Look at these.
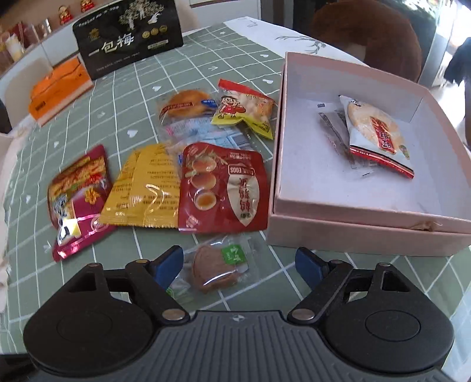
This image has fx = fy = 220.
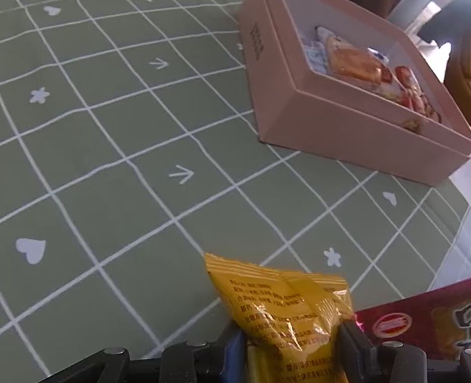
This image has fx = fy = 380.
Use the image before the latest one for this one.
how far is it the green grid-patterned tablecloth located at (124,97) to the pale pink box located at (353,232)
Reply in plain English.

0.373m or so.

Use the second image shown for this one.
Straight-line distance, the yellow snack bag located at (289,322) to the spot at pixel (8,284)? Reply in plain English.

That's roughly 0.129m.

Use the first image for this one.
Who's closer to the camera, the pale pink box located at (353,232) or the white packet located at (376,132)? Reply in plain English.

The pale pink box, it seems.

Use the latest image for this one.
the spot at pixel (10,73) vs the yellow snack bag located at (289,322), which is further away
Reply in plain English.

The more distant is the spot at pixel (10,73).

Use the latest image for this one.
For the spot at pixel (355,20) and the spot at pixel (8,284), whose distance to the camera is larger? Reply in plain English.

That's the spot at pixel (355,20).

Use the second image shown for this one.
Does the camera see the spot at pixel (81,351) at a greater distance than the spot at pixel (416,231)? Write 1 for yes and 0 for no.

0

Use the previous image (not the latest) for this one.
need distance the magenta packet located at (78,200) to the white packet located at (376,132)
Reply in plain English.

My estimate is 0.321m.

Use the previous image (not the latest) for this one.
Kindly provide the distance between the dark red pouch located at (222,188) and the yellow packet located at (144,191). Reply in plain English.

Around 0.066m, point to point.

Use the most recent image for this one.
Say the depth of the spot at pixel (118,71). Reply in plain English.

The depth is 0.260m.

